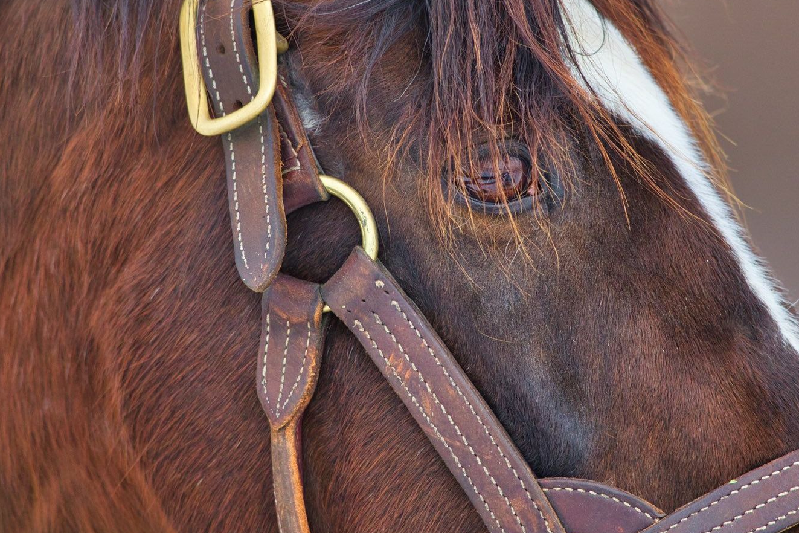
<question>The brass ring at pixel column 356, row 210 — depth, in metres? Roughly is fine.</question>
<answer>0.34 metres.</answer>
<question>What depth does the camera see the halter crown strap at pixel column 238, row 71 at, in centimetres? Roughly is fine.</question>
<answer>35 centimetres.</answer>
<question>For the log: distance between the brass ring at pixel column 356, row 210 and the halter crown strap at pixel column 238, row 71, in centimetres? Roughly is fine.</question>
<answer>7 centimetres.</answer>
